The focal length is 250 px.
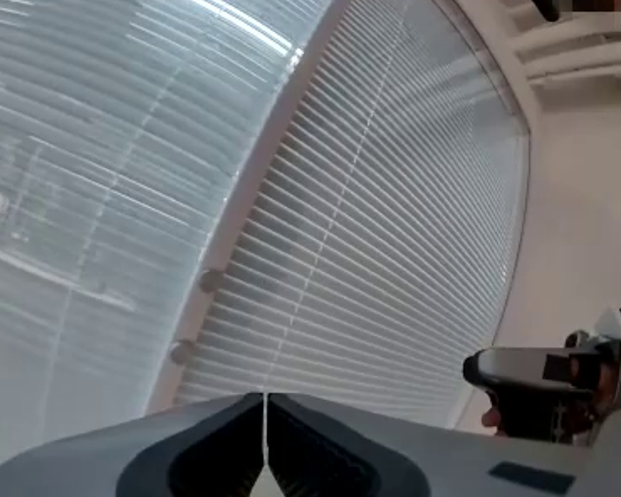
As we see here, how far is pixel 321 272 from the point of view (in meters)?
0.452

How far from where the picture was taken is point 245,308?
1.235 ft

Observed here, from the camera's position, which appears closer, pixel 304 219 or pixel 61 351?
pixel 61 351

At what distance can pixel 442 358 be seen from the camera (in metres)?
0.707

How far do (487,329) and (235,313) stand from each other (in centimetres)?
97.1

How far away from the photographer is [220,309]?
0.353 metres

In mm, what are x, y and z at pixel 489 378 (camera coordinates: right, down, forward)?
(142, 95, 166)

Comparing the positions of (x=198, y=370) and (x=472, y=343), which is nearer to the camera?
(x=198, y=370)

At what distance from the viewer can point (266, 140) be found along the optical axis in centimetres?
35.0

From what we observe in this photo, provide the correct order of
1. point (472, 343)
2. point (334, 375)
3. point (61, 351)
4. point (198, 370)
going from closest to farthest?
point (61, 351)
point (198, 370)
point (334, 375)
point (472, 343)

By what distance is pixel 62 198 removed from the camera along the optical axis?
0.225 metres

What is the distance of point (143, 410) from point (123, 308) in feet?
0.534

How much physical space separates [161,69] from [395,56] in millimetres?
532

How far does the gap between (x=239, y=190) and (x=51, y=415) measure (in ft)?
1.436

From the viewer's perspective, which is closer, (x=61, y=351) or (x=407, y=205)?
(x=61, y=351)

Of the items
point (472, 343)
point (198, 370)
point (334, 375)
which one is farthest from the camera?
point (472, 343)

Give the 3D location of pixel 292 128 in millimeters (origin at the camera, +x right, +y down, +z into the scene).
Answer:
(-25, -201, 408)

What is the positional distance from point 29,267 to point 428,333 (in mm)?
836

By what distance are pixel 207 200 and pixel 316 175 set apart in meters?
0.196

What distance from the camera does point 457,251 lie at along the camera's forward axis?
0.697m

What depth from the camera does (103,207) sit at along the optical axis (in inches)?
10.01

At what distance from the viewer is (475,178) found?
0.746m

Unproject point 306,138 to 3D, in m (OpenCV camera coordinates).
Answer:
(-0.003, -0.189, 0.423)
